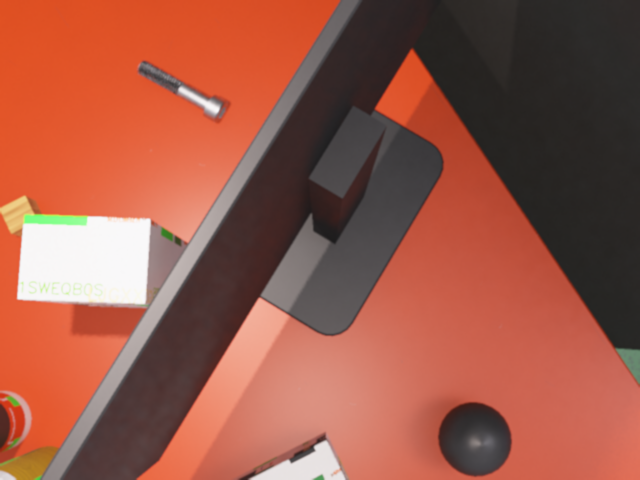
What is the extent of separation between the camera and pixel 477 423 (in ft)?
2.234

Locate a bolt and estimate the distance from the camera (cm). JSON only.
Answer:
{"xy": [185, 91], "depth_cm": 75.9}

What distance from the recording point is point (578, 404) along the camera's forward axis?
2.439 feet

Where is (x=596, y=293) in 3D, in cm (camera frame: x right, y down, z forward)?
(44.9, 8.7, 124.5)

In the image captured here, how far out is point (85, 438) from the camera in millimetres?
306

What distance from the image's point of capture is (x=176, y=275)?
0.314m

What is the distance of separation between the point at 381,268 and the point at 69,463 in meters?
0.475

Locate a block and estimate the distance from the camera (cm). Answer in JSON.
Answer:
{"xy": [17, 213], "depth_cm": 73.8}

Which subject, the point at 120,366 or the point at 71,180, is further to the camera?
the point at 71,180

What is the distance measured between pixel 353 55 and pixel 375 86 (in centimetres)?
17.6

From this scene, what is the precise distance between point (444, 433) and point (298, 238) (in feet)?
0.751

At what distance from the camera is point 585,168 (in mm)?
1013

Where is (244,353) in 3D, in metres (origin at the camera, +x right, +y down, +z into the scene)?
(-0.074, 0.111, 0.750)

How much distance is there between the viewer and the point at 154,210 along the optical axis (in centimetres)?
76.6

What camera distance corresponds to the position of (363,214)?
2.476 ft

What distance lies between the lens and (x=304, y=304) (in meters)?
0.745

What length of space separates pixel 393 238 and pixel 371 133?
275mm

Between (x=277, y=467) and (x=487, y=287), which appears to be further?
(x=487, y=287)

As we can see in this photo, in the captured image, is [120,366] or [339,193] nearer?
[120,366]
